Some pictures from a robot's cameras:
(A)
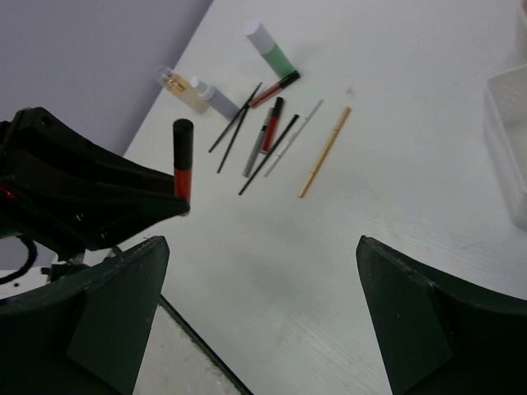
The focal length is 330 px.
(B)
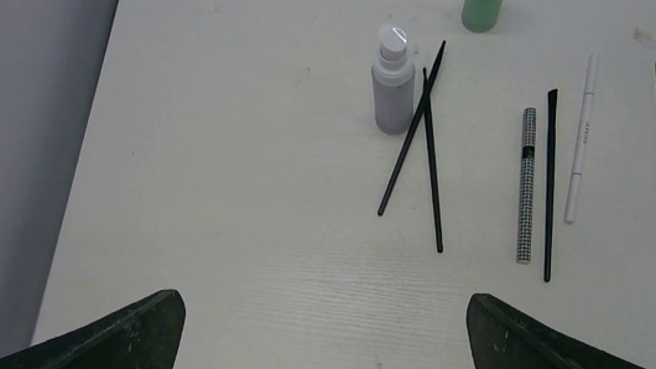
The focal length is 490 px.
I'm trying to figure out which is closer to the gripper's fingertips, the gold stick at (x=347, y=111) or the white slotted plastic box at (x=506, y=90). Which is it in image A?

The white slotted plastic box.

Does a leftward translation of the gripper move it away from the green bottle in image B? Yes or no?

Yes.

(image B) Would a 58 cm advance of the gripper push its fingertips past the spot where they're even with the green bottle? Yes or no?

Yes.

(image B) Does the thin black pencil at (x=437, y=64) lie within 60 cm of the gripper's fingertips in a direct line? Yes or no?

Yes.

